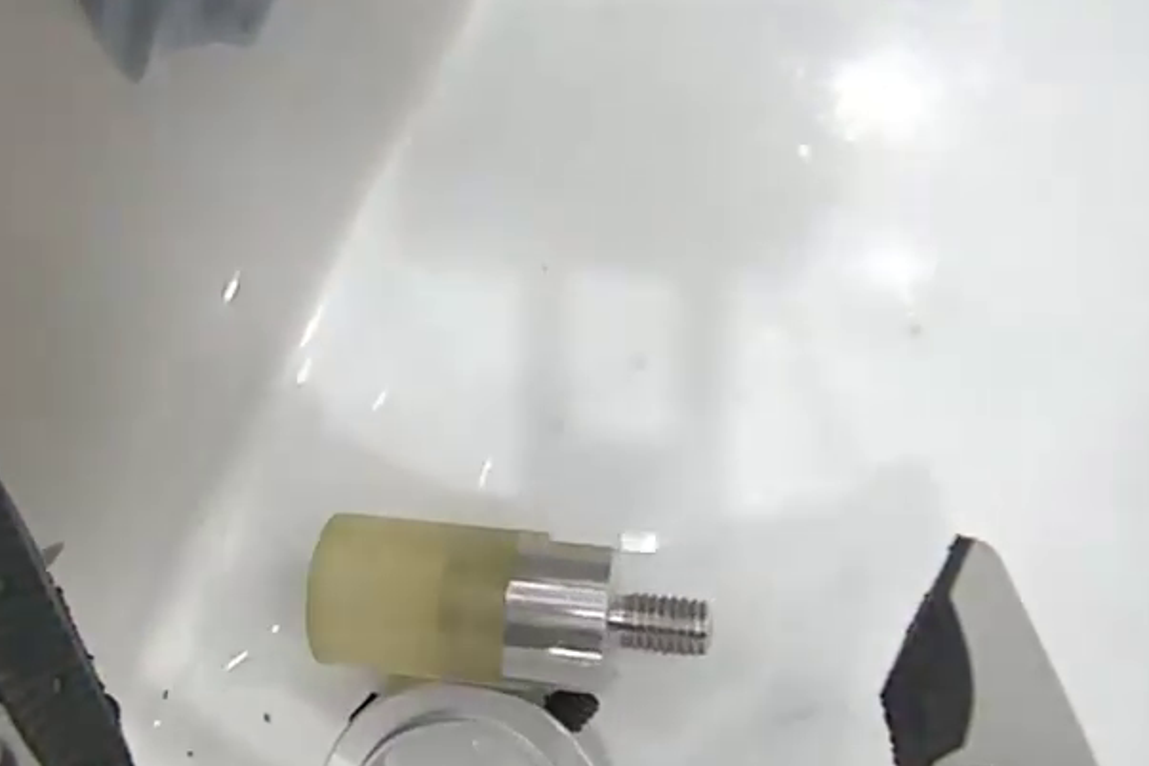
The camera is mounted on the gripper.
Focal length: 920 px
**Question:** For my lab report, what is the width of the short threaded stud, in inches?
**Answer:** 1.1 inches

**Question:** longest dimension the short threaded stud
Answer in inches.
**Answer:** 2.8 inches

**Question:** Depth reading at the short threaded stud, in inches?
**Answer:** 6.0 inches

